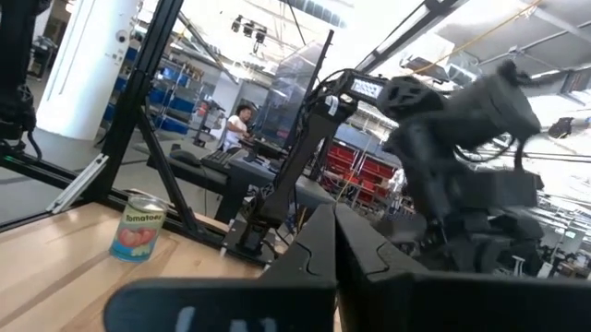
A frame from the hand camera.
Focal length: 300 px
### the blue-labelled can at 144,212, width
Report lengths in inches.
2.5 inches

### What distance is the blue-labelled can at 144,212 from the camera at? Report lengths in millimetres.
501 millimetres

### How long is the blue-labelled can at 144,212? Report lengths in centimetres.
11.3 centimetres

